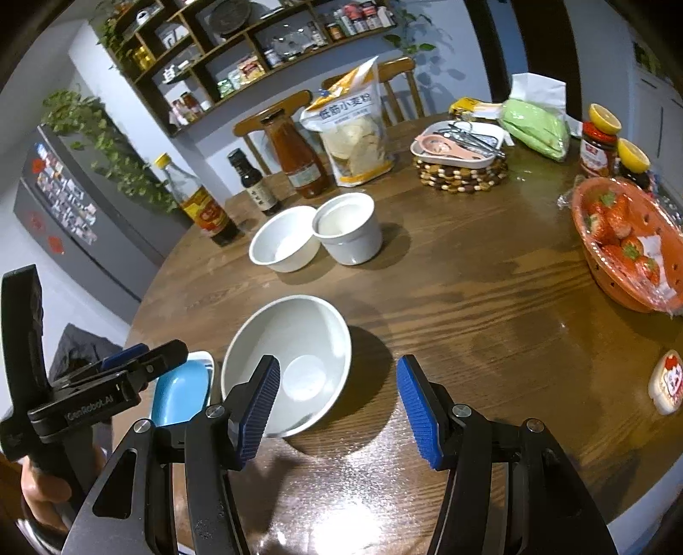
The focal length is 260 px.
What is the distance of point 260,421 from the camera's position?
8.9 centimetres

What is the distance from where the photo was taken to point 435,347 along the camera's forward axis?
9.25 inches

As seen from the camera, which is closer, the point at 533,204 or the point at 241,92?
the point at 533,204

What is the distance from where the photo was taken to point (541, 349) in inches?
7.31

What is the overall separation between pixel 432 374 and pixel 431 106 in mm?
1518

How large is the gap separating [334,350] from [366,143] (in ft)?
1.113

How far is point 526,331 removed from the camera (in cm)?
20.1

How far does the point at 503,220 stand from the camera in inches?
11.17

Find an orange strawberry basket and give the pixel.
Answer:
(627,252)

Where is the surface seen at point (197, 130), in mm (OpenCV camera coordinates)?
(-826, -938, 1159)

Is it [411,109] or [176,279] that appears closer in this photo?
[176,279]

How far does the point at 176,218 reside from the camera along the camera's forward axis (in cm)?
133.4

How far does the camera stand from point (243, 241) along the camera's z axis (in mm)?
506

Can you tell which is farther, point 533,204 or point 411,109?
point 411,109

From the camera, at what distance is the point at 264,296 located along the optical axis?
0.378 m

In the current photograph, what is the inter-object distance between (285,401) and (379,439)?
4.14 inches

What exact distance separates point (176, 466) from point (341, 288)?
34.7 cm

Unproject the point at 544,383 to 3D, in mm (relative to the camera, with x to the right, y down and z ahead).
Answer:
(179, 80, 168)
